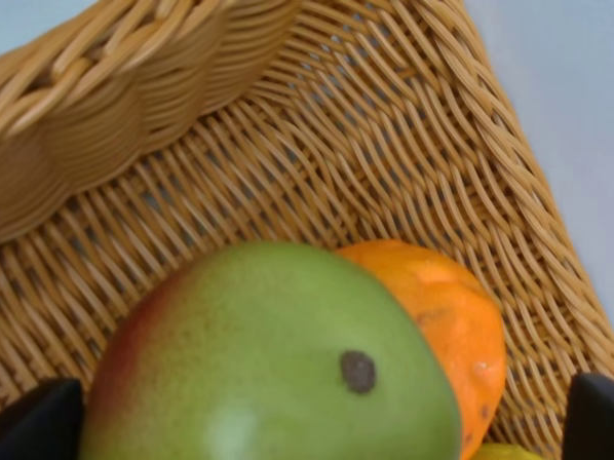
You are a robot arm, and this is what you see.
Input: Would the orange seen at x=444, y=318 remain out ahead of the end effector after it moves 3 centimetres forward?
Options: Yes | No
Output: Yes
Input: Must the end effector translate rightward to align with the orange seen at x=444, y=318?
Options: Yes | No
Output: Yes
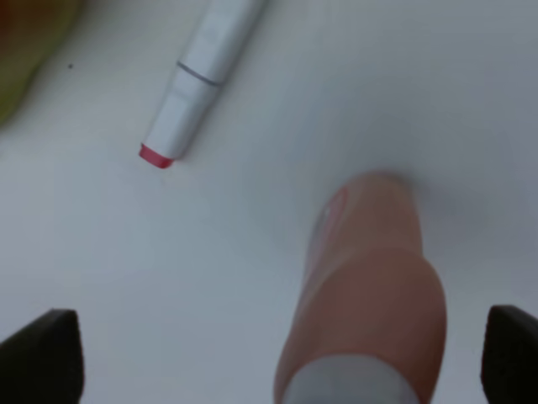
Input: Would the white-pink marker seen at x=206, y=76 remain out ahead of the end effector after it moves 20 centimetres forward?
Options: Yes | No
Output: No
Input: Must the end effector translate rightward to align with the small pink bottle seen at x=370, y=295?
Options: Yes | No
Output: Yes
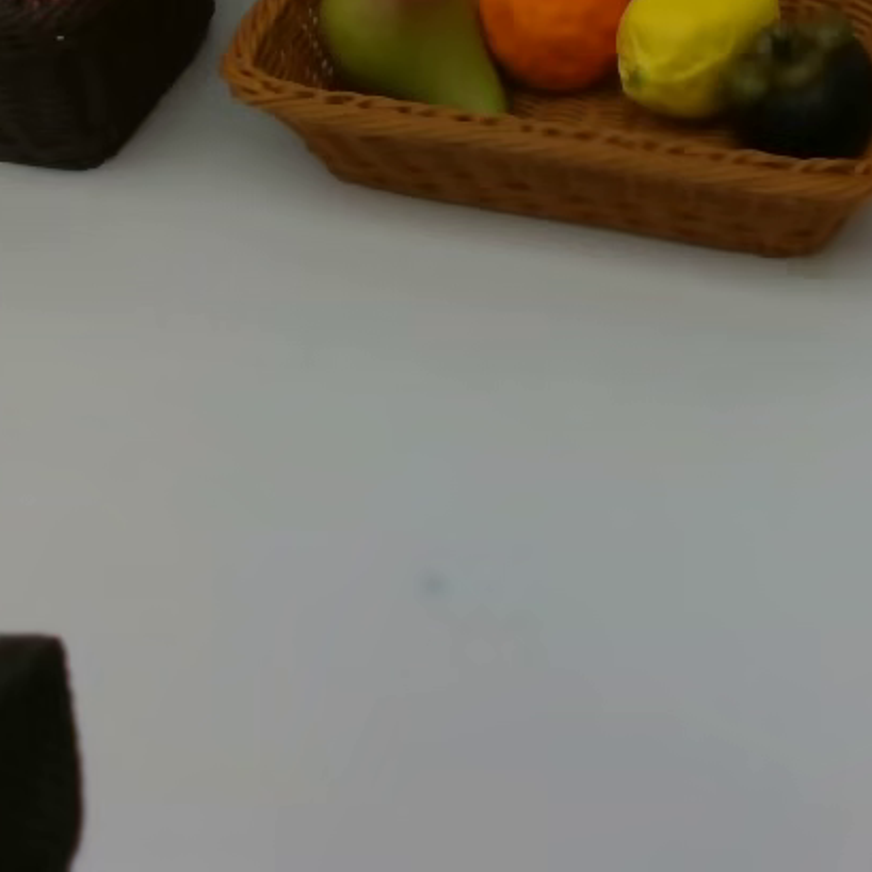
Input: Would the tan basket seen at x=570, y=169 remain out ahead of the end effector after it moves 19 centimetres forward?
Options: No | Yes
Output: Yes
